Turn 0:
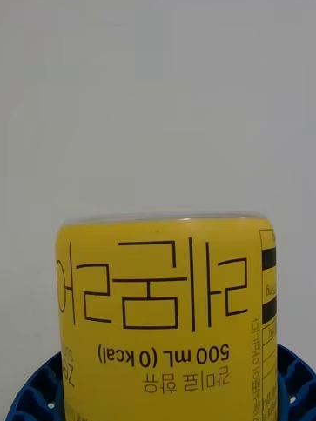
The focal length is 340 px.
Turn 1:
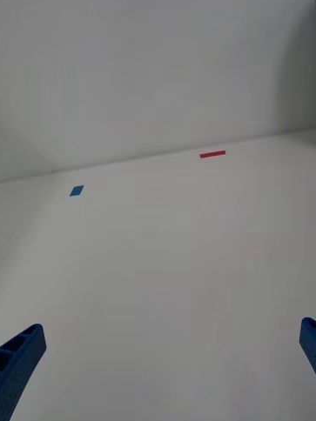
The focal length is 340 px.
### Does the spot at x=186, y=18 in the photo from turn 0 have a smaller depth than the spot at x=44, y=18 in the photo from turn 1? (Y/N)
Y

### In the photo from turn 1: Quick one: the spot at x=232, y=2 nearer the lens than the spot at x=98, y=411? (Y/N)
N

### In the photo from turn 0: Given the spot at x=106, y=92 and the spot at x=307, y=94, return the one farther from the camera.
spot at x=307, y=94

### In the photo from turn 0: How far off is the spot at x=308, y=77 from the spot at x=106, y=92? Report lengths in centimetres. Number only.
21.4

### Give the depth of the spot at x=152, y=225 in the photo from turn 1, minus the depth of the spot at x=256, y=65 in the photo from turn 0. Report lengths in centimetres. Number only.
11.2

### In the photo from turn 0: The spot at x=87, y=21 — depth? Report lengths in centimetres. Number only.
29.8

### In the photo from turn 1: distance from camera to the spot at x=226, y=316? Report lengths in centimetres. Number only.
28.9

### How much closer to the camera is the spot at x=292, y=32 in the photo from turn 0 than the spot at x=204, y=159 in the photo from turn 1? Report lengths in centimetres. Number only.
24.6

